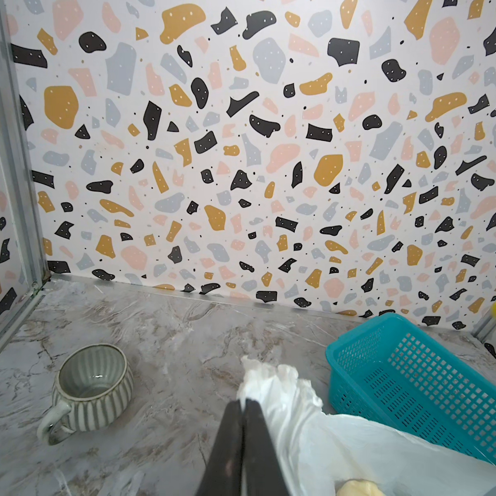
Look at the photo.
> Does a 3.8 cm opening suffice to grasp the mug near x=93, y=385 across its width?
No
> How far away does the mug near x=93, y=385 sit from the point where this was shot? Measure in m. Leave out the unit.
0.43
